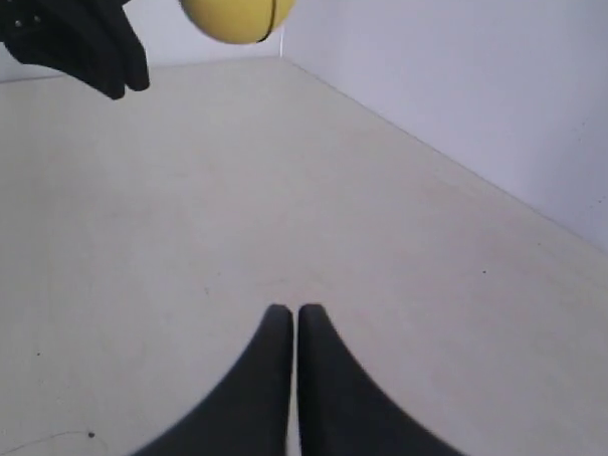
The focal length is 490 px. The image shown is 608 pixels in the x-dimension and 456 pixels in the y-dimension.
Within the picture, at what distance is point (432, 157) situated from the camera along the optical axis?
0.641 metres

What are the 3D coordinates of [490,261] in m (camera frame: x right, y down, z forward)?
(0.174, 0.031, 0.465)

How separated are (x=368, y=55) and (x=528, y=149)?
11.56 inches

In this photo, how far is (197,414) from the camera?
7.3 centimetres

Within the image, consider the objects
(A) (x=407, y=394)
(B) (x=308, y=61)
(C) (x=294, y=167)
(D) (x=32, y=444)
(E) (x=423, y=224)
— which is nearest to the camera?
(D) (x=32, y=444)

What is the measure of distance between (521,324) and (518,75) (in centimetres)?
27.4

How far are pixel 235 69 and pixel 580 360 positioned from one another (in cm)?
72.1

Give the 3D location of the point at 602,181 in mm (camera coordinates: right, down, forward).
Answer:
(284, -45, 475)

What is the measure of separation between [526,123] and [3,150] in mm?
586

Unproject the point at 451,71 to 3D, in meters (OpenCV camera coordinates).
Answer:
(0.179, -0.190, 0.597)

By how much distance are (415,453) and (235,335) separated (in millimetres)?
315

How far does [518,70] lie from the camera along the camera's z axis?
522 mm

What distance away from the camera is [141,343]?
0.355m

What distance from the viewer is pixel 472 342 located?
14.95 inches

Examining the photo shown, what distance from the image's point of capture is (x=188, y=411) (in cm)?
31.4

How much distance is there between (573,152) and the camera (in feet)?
1.616

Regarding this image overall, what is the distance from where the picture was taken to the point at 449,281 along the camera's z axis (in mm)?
435

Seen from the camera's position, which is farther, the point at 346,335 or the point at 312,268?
the point at 312,268

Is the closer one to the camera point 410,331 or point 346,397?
point 346,397

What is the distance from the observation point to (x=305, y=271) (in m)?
0.432

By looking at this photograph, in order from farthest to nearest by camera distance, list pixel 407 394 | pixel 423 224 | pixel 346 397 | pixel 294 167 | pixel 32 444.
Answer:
pixel 294 167
pixel 423 224
pixel 407 394
pixel 32 444
pixel 346 397

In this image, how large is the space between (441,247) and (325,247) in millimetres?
113

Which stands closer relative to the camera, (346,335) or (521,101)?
(346,335)
